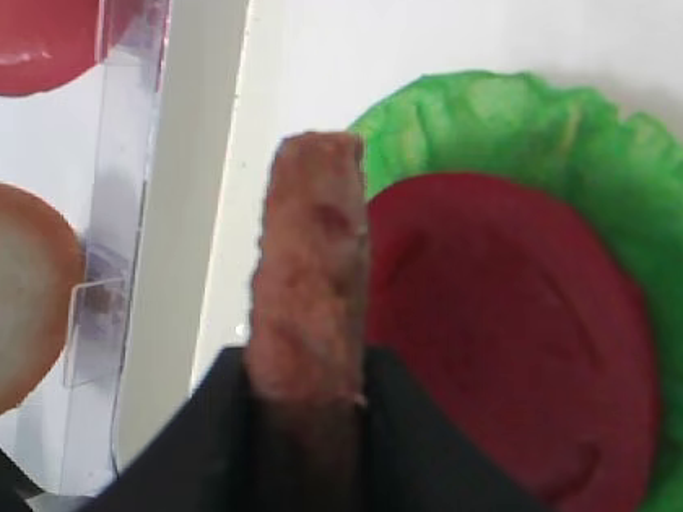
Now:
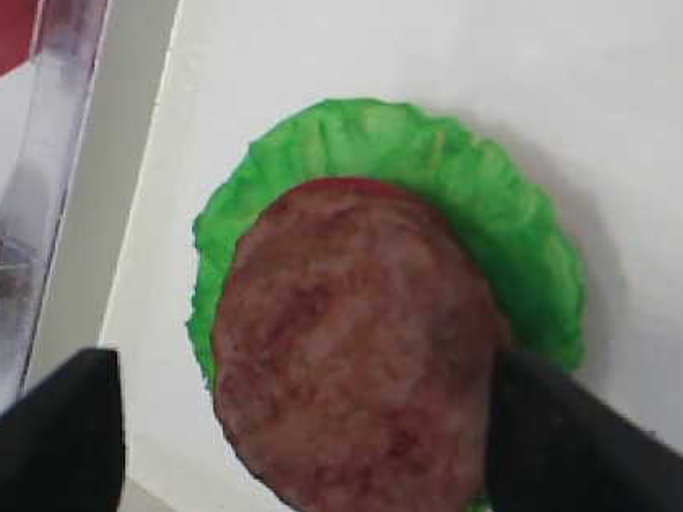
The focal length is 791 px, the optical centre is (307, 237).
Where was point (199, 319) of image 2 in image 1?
hidden
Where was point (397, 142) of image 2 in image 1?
[517, 123]
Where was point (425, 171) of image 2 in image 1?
[555, 159]
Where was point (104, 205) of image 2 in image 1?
[189, 212]
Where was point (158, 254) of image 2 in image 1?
[249, 264]
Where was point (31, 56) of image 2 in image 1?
[98, 54]
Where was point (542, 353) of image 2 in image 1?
out of view
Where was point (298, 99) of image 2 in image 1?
[394, 78]
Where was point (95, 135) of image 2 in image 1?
[171, 136]
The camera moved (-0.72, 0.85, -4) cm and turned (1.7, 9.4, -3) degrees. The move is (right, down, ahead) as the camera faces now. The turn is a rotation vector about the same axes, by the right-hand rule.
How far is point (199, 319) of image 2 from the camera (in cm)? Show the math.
In image 1: hidden, so can't triangulate
Depth by eye ~ 25.2 cm
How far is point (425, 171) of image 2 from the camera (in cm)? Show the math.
In image 1: (555, 159)
Lens distortion: small
Corrected for the turn = (555, 159) rotated by (-1.7, -9.4, 3) degrees = (421, 194)
Parallax in y = 194 - 171 = 23 px
Pixels from centre = 194 - 237 = -43 px
Depth = (focal length * move down - pixels from centre * move ahead) / parallax = (791 * 0.85 - (-43) * (-4)) / 23 = (672.35 - 172) / 23 = 500.35 / 23 = 21.8 cm
